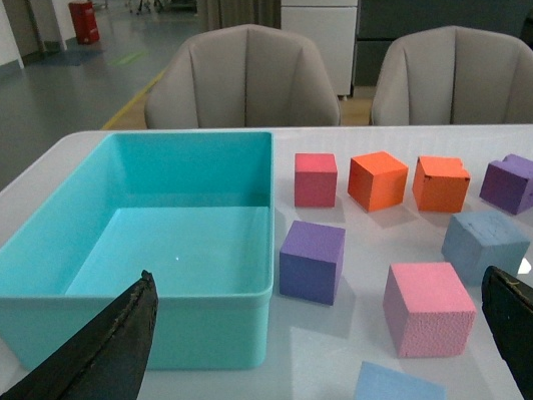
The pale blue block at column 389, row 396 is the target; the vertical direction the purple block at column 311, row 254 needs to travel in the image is down.
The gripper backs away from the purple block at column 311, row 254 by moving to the left.
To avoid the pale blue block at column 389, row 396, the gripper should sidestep left.
